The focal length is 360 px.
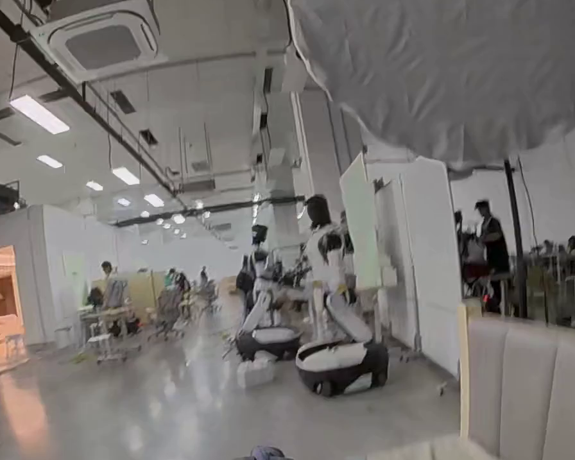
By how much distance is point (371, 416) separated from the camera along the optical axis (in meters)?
2.294

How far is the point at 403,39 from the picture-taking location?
84.4cm

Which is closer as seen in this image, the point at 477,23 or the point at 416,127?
the point at 477,23

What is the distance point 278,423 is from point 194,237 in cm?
520.4

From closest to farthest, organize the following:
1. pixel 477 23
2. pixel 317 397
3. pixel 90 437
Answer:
pixel 477 23, pixel 90 437, pixel 317 397

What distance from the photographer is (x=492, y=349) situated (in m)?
0.795

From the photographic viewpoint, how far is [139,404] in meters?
2.841

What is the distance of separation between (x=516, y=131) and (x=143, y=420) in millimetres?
2952

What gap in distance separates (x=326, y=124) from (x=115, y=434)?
180.52 inches

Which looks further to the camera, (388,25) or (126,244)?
(126,244)

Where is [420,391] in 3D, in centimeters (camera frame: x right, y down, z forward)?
(114.0, 129.2, 270.3)

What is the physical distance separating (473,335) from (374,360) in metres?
1.856

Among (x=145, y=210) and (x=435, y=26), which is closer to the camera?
(x=435, y=26)

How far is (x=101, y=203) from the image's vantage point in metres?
7.161

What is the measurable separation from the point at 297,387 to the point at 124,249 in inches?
206.23

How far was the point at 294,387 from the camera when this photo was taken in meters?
3.165

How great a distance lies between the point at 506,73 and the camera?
2.527 feet

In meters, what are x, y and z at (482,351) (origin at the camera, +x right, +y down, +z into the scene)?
(0.522, 0.294, 0.836)

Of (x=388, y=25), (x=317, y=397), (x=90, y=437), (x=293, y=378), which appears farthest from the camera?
(x=293, y=378)

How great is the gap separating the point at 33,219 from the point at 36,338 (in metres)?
2.323

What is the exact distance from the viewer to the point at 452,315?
2.806m

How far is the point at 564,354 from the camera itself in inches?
21.95

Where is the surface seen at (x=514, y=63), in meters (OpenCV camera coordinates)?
(0.552, -0.435, 0.743)
